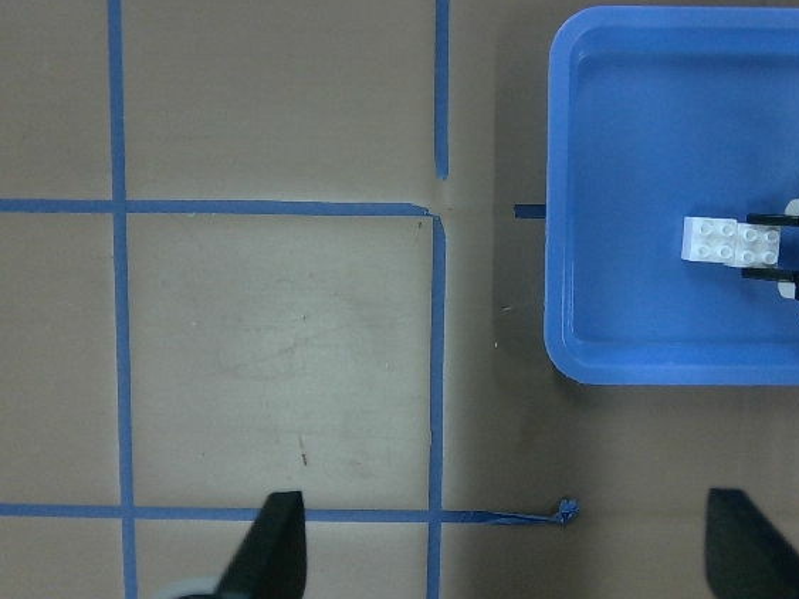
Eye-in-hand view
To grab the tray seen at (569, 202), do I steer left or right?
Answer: Right, I think.
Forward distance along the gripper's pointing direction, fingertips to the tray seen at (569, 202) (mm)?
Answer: Looks like 342 mm.
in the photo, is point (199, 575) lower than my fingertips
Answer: Yes.
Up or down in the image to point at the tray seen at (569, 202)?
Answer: Up, in the image.
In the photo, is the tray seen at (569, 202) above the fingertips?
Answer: Yes.
